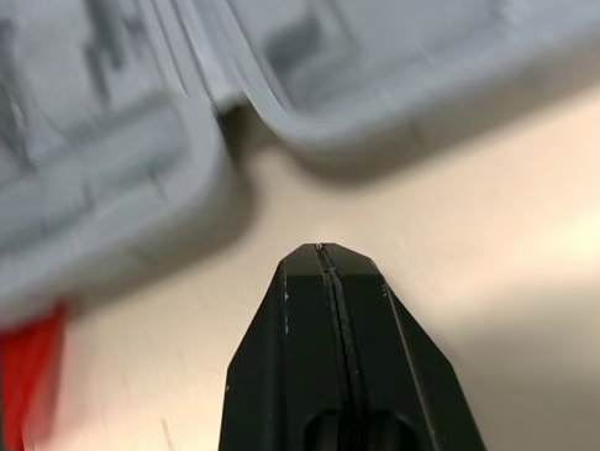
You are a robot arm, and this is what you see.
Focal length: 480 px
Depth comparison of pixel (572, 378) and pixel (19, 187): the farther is pixel (19, 187).
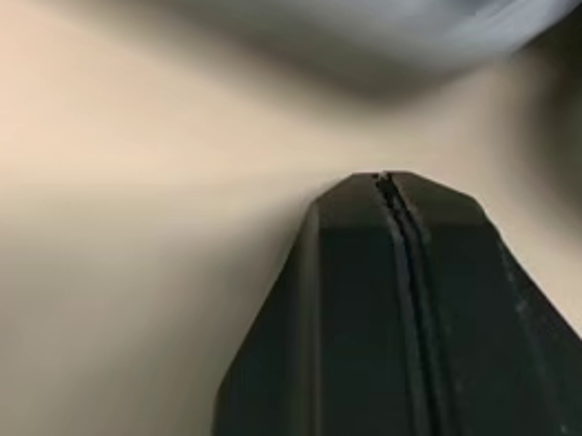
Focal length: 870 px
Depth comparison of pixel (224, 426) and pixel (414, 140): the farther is pixel (414, 140).
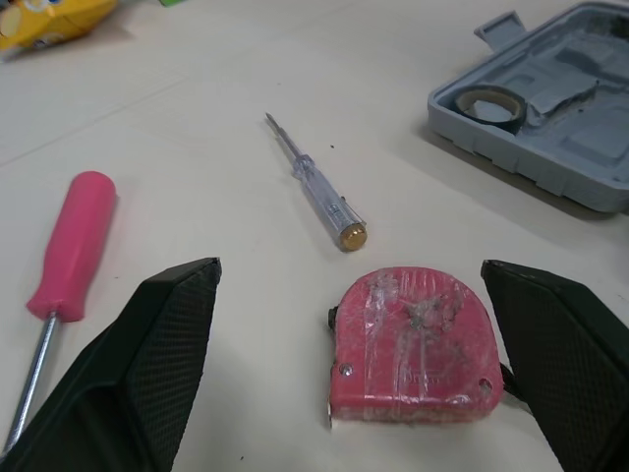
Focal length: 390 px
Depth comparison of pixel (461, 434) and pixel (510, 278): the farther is pixel (461, 434).
